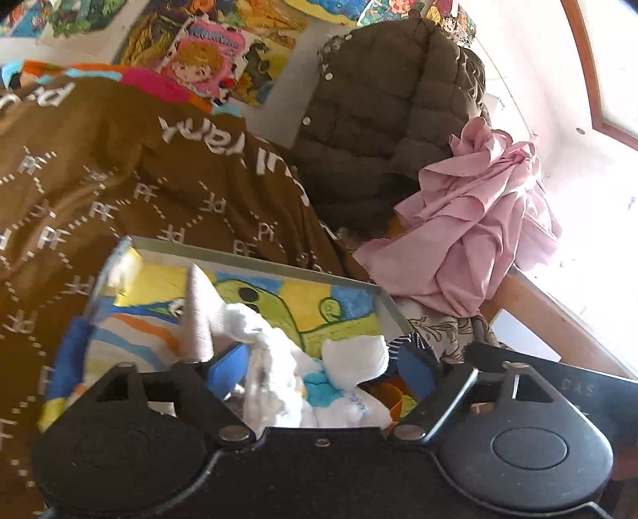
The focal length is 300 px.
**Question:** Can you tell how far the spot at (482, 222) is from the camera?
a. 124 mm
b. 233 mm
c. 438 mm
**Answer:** c.

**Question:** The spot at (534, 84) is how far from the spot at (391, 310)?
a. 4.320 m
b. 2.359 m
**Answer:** b.

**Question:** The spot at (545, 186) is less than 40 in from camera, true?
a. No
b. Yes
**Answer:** a.

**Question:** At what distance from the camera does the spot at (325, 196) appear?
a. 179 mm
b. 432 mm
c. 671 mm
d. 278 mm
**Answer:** c.

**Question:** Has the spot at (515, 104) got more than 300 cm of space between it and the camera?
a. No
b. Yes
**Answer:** a.

